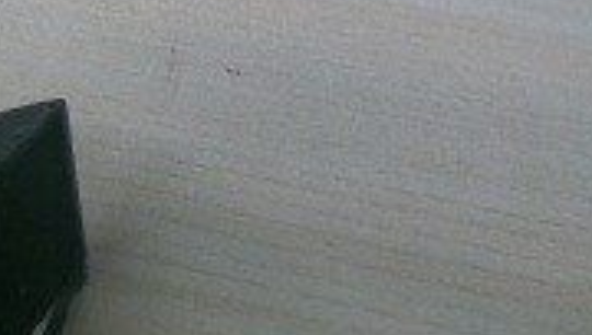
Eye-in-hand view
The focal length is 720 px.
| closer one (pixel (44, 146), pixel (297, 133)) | Pixel (44, 146) |
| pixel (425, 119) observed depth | 0.108m |
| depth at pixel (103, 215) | 0.105m |
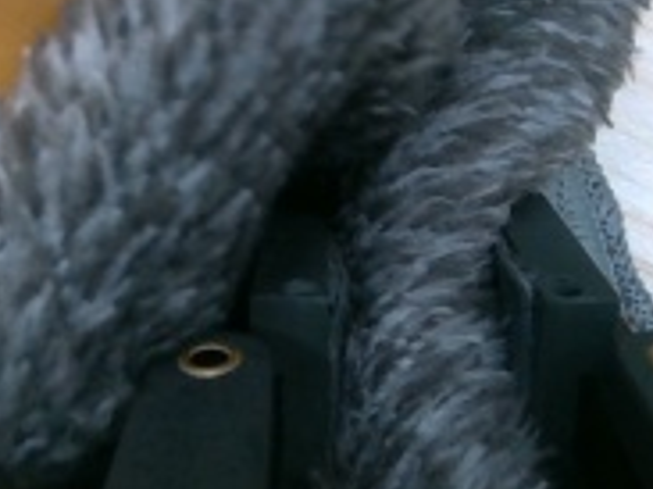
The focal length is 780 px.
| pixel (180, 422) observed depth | 0.065m |
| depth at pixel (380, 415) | 0.078m |
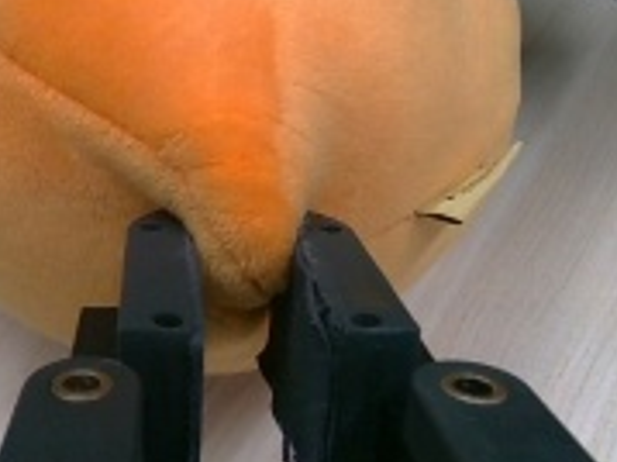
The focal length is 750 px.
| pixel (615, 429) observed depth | 0.177m |
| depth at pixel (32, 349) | 0.166m |
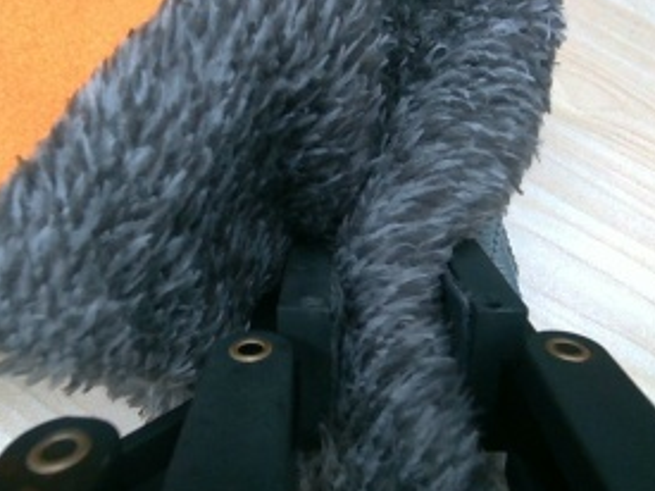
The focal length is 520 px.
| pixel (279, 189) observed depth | 0.093m |
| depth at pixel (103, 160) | 0.073m |
